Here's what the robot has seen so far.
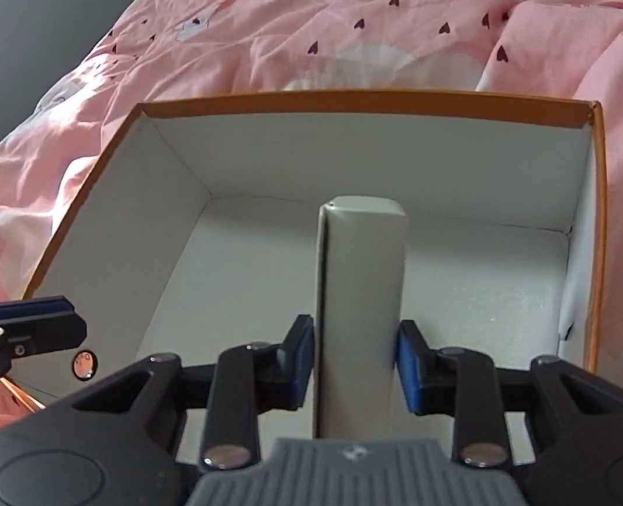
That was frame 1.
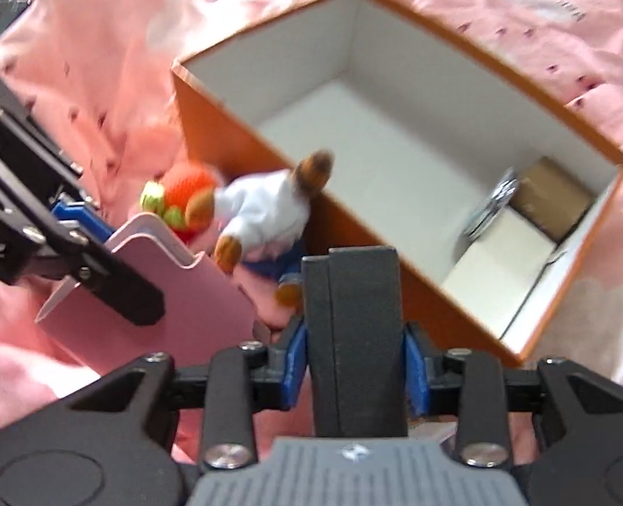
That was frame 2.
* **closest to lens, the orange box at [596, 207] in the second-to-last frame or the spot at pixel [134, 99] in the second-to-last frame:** the orange box at [596, 207] in the second-to-last frame
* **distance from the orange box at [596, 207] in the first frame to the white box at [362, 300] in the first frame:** 10.3 cm
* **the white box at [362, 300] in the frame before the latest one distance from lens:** 13.2 cm
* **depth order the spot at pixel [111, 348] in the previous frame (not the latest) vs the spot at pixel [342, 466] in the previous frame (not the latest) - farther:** the spot at pixel [111, 348] in the previous frame (not the latest)
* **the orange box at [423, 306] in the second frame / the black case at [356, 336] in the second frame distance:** 11.4 cm
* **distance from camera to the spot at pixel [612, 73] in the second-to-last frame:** 21.9 cm
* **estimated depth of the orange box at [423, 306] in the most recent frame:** 22.9 cm
